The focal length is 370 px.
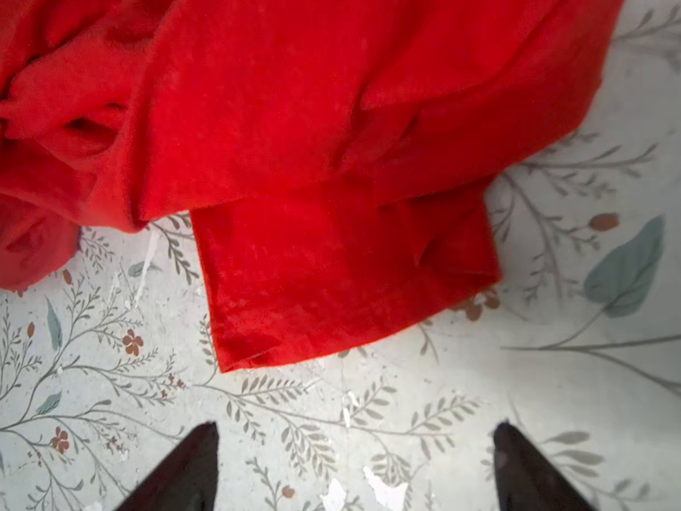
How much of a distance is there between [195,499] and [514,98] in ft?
0.422

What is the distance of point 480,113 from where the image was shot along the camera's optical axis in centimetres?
11.6

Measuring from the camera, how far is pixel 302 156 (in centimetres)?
12.6

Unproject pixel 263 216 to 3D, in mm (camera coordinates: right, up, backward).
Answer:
(-34, 17, -171)

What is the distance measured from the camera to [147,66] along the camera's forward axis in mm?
112

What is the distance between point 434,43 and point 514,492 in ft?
0.363

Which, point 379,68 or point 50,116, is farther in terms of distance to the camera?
point 50,116

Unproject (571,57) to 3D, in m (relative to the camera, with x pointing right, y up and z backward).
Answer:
(0.066, 0.053, -0.100)

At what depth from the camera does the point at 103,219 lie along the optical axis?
0.517ft

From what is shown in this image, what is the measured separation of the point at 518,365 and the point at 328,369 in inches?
3.01

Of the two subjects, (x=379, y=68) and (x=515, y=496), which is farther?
(x=379, y=68)

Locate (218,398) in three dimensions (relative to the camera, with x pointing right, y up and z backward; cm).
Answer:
(-5.9, -6.5, -19.1)

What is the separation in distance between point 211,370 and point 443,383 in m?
0.113

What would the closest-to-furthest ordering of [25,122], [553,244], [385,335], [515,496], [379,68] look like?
[515,496], [379,68], [553,244], [385,335], [25,122]

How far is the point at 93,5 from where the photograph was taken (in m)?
0.172

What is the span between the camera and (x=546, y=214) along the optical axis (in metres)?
0.127

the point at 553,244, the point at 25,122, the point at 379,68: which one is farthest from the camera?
the point at 25,122

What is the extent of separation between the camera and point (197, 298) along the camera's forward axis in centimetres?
19.3

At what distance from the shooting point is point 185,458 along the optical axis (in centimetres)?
8.4

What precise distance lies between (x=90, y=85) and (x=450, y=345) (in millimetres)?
176

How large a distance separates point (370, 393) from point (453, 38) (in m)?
0.127

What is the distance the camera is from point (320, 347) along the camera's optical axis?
0.533 feet

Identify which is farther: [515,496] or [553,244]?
[553,244]
